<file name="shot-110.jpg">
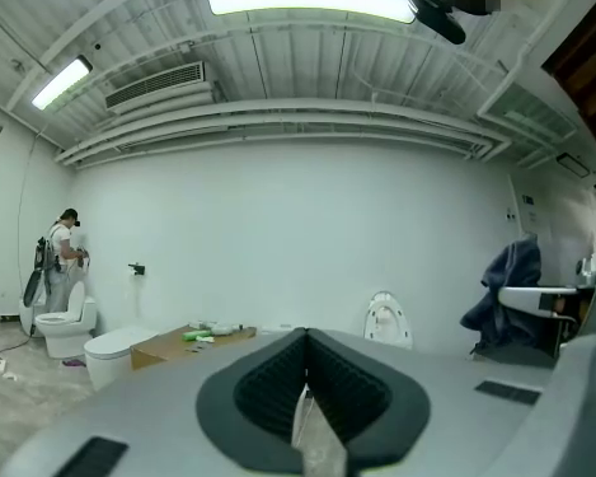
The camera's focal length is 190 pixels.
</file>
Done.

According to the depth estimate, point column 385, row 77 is 1.37 m from the camera.
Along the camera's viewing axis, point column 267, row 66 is 1.37 m out.
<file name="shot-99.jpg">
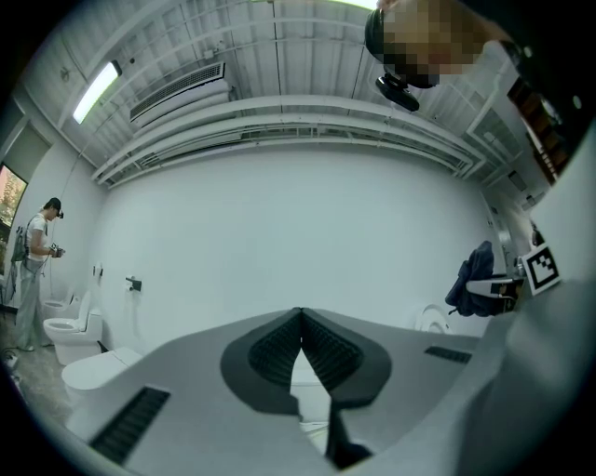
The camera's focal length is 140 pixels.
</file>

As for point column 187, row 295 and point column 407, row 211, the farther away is point column 407, row 211.
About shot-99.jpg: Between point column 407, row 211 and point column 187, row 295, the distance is 1.89 m.
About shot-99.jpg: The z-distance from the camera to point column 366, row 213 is 1.03 m.
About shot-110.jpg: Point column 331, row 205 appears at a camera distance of 1.75 m.
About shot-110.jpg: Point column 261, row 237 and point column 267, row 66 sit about 1.58 m from each other.
